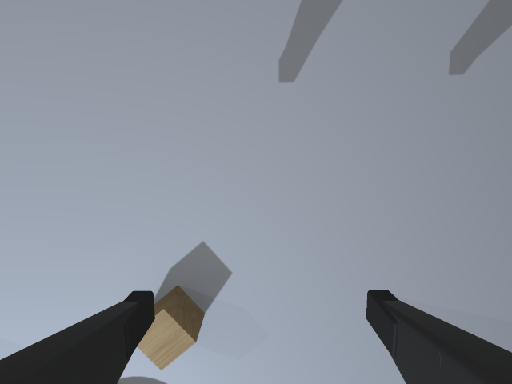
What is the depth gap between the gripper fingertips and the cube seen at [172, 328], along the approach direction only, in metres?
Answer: 0.05 m
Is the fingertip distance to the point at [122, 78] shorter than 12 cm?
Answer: No
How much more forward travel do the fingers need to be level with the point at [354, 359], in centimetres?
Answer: 9 cm
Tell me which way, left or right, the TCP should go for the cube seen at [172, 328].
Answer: Left
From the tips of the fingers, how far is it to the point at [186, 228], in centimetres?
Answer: 10 cm
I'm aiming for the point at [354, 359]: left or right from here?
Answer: Right
